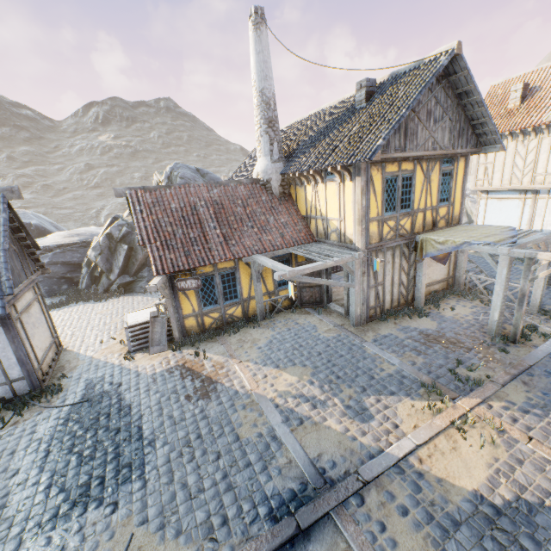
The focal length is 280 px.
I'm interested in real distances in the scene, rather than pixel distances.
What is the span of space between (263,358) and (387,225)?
6.45 m

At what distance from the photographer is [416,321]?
34.4 ft

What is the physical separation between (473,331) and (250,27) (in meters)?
14.4

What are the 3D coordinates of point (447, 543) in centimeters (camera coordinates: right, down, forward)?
(262, 410, 421)

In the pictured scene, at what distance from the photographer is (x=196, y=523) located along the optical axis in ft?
15.7

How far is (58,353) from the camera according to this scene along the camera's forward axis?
1054 centimetres

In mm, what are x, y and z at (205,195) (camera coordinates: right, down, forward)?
(-2881, -3270, 11312)

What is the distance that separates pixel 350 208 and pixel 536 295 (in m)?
7.56

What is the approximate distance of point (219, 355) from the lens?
957 cm

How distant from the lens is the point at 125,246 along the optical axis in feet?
55.7

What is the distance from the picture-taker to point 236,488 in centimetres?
528

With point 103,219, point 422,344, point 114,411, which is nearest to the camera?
point 114,411

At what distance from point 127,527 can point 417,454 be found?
5581 millimetres

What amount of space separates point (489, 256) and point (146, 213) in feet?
38.3

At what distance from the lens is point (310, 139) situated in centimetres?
1218

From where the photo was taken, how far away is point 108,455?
623 cm

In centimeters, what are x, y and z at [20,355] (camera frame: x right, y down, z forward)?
(-752, 235, 812)

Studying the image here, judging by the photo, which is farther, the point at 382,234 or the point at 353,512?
the point at 382,234

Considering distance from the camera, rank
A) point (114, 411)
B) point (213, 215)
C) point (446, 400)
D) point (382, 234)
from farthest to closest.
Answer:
point (213, 215), point (382, 234), point (114, 411), point (446, 400)

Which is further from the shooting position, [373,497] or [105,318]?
[105,318]

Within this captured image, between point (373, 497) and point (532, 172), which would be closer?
point (373, 497)

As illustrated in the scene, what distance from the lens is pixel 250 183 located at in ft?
40.9

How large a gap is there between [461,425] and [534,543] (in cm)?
211
